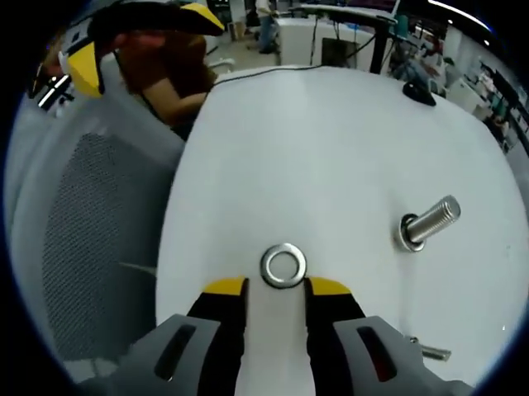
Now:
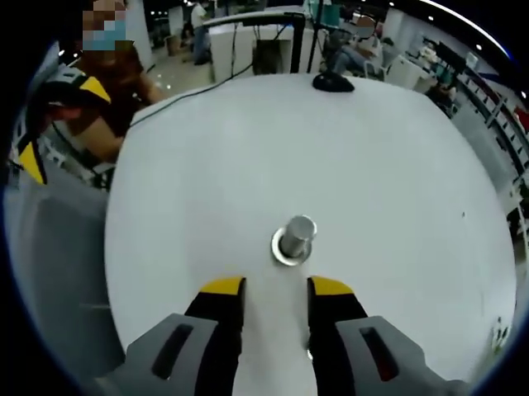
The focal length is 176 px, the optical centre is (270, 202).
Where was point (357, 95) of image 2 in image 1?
[437, 111]
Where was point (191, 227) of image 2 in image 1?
[305, 194]
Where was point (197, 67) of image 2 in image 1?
[262, 55]
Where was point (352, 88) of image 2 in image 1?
[434, 103]
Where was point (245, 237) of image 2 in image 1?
[365, 216]
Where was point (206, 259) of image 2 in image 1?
[321, 233]
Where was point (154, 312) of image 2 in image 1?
hidden
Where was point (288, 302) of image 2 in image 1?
[394, 292]
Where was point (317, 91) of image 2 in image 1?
[405, 98]
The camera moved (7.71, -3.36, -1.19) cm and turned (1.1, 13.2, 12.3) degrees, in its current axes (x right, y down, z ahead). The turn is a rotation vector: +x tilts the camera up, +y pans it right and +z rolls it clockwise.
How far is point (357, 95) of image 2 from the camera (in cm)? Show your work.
Same point in image 1: (437, 111)
Lens distortion: too large to triangulate
Estimated depth ≈ 33.0 cm
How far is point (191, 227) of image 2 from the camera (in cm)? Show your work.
Same point in image 1: (305, 194)
Lens distortion: too large to triangulate
Estimated depth ≈ 17.3 cm
